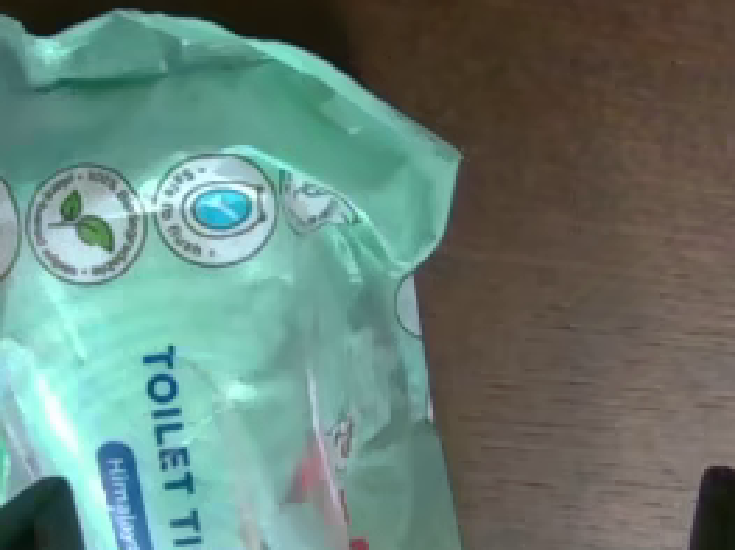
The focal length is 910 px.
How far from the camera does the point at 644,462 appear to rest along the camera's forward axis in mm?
163

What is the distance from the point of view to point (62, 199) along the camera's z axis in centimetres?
10.6

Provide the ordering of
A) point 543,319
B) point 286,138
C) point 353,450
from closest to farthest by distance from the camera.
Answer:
point 286,138, point 353,450, point 543,319

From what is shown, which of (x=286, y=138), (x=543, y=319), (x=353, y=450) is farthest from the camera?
(x=543, y=319)

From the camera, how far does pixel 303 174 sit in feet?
0.353

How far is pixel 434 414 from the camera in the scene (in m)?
0.160

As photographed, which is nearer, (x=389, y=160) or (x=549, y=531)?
(x=389, y=160)

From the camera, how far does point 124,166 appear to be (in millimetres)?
106

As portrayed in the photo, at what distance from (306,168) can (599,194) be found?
57 mm

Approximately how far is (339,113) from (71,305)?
0.128ft

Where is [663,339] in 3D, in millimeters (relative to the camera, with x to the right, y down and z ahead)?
(50, 11, 153)

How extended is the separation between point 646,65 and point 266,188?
64 millimetres

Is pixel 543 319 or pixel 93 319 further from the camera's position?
pixel 543 319

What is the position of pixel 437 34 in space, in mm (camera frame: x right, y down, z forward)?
(11, -37, 135)

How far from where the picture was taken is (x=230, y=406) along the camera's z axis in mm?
112

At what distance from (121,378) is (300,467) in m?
0.025

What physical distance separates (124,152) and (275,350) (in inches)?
1.17

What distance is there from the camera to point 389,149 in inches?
4.28

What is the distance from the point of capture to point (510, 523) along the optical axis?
170 mm

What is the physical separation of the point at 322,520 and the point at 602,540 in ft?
0.232

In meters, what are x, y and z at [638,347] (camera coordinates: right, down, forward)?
(0.046, 0.012, 0.154)

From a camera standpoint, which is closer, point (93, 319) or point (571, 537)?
point (93, 319)

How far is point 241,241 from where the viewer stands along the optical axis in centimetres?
10.8
